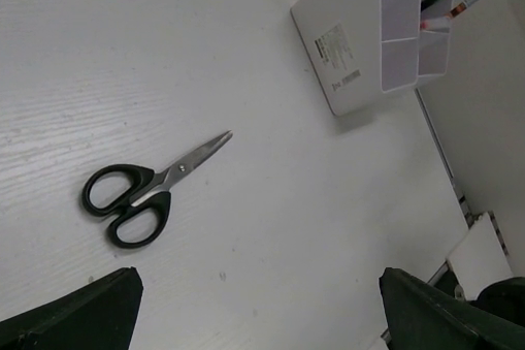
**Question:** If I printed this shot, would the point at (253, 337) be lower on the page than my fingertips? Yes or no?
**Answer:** yes

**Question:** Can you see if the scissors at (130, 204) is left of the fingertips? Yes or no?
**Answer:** yes

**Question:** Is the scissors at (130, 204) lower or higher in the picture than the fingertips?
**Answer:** higher

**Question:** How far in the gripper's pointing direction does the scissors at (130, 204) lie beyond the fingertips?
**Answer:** 125 millimetres

